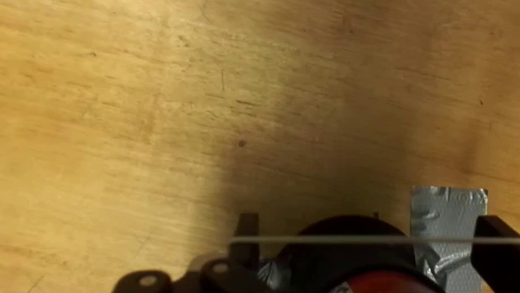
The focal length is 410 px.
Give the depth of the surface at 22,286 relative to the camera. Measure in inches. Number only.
9.7
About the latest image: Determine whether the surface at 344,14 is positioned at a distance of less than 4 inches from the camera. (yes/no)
No
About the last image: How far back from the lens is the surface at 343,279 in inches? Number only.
6.9
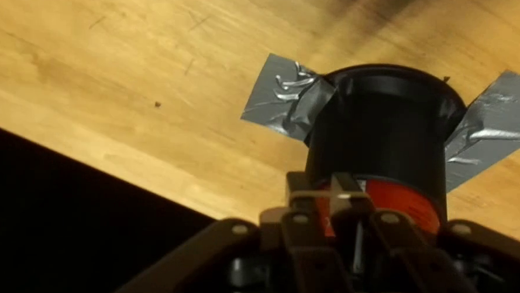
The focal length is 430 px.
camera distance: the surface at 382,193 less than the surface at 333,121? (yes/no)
Yes
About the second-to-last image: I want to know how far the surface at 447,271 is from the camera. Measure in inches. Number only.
9.6
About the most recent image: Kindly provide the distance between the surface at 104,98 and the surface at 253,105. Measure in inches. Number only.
4.7
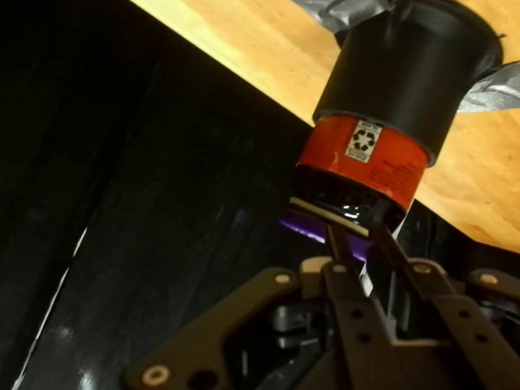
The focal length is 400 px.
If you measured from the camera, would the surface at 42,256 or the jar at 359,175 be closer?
jar at 359,175
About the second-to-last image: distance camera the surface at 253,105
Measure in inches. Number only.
11.6
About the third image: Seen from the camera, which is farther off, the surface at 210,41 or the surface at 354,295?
surface at 210,41
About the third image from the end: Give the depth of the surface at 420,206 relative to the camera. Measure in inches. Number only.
9.7
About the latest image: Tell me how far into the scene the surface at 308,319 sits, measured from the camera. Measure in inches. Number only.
4.7
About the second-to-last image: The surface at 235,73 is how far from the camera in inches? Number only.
10.8
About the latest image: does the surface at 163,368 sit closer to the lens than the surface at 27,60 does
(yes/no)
Yes
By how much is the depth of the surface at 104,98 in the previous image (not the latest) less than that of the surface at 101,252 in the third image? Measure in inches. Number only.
16.8
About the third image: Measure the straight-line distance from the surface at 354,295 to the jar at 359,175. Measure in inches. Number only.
4.1
